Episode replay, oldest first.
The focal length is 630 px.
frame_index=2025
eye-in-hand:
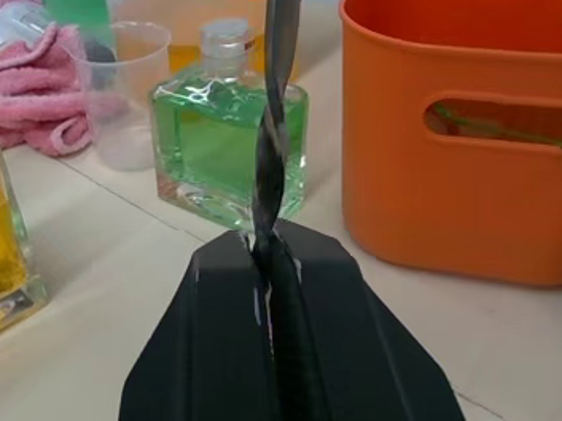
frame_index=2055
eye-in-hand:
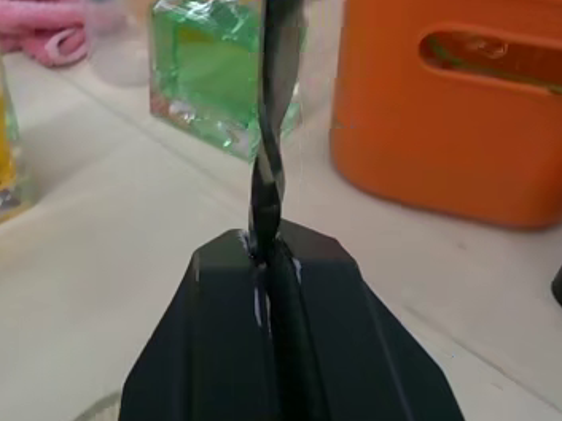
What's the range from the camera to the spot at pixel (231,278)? 72 millimetres, roughly.
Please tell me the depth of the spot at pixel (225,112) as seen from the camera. That's 394 millimetres.
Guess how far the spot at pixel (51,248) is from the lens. It's about 335 millimetres away.
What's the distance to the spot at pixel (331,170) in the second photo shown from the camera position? Maybe 409 millimetres.
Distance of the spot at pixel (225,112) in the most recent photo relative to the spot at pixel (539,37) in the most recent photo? Around 183 millimetres, point to point.
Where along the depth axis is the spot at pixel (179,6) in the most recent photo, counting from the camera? That's 374 millimetres.
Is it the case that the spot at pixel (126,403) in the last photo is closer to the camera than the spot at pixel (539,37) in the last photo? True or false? true
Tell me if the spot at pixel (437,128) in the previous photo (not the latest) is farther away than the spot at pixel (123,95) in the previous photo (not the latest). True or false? false
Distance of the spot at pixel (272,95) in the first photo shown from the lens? About 90 millimetres.
